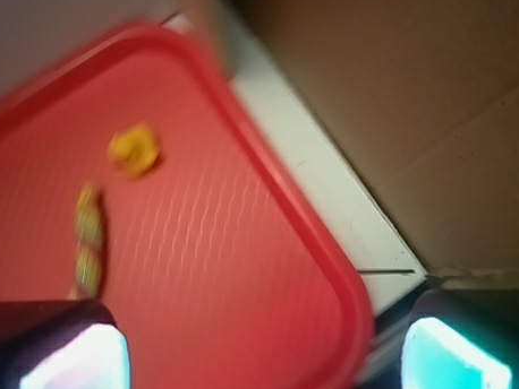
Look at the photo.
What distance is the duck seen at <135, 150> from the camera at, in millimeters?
269 mm.
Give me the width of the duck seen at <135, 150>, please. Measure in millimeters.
36 mm.
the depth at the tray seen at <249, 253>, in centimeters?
25.6 cm.
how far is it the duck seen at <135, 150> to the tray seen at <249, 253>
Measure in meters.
0.111 m.
